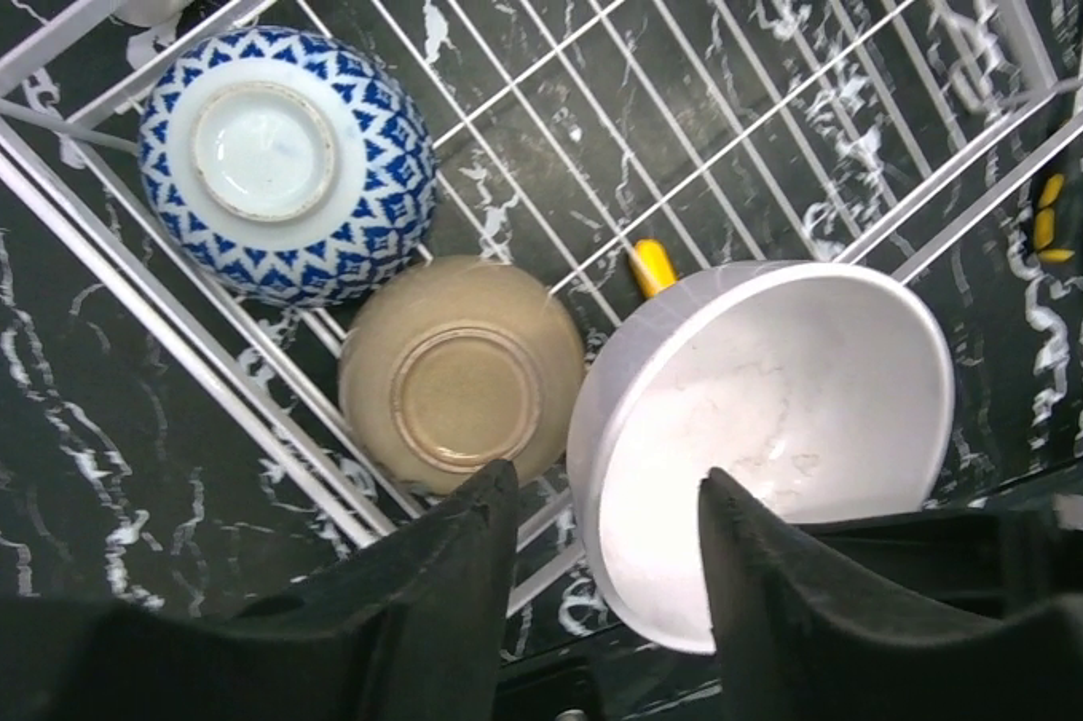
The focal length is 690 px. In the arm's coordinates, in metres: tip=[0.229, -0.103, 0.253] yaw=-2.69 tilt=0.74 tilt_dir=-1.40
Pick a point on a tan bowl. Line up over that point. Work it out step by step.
Tan bowl: at (461, 370)
Where the gripper would land: (595, 460)
Offset right in the picture ≈ -0.026 m
Offset up in the picture ≈ 0.004 m
Picture right, in the arm's axes = (cos(yaw), sin(yaw)) = (cos(-2.69), sin(-2.69)) = (-0.900, -0.436)
Picture up, in the arm's axes = (-sin(yaw), cos(yaw)) = (0.436, -0.900)
Move = offset right · picture right + offset up · picture up = -0.026 · (-0.900, -0.436) + 0.004 · (0.436, -0.900) = (0.025, 0.008) m
Target = tip + move = (0.229, -0.103) + (0.025, 0.008) = (0.254, -0.095) m
Distance to move = √(0.025² + 0.008²) = 0.026 m
Lined up before the move (within 0.02 m)? 0.026 ≥ 0.02, so no
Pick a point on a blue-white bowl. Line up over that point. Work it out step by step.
Blue-white bowl: at (287, 158)
Where the gripper would land: (595, 460)
Offset right in the picture ≈ -0.085 m
Offset up in the picture ≈ 0.082 m
Picture right, in the arm's axes = (cos(yaw), sin(yaw)) = (cos(-2.69), sin(-2.69)) = (-0.900, -0.436)
Picture up, in the arm's axes = (-sin(yaw), cos(yaw)) = (0.436, -0.900)
Move = offset right · picture right + offset up · picture up = -0.085 · (-0.900, -0.436) + 0.082 · (0.436, -0.900) = (0.112, -0.037) m
Target = tip + move = (0.229, -0.103) + (0.112, -0.037) = (0.341, -0.140) m
Distance to move = √(0.112² + (-0.037)²) = 0.118 m
Lined up before the move (within 0.02 m)? 0.118 ≥ 0.02, so no
